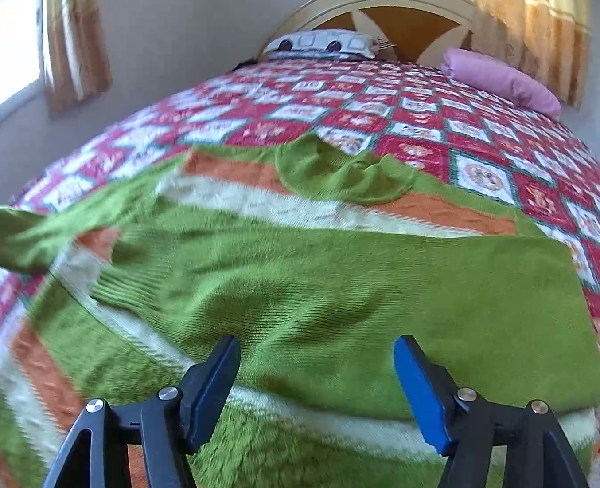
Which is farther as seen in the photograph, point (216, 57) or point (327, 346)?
point (216, 57)

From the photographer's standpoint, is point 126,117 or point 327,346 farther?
point 126,117

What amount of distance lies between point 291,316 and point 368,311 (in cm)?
4.1

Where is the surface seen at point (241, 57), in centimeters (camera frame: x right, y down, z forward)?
(-42.0, -131.8, 155.9)

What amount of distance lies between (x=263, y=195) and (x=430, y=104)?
481 millimetres

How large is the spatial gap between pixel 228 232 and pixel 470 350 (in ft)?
0.579

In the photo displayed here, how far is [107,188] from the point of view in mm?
298

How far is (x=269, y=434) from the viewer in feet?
0.313

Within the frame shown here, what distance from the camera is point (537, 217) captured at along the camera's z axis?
8.42 inches

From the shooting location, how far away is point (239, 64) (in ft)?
5.051

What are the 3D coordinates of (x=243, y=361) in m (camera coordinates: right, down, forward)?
(-0.028, 0.056, 0.121)

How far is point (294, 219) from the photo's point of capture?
211 mm

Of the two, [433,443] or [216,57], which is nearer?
[433,443]

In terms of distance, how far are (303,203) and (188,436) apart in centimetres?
19.3

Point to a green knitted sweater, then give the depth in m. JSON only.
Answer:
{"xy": [335, 281], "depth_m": 0.155}

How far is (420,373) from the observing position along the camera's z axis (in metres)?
0.077

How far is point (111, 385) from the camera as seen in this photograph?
113 mm

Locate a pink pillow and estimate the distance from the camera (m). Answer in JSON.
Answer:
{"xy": [499, 80], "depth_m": 0.714}

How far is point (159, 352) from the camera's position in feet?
0.429

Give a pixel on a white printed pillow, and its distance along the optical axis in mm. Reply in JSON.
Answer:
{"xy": [326, 44], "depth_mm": 1059}
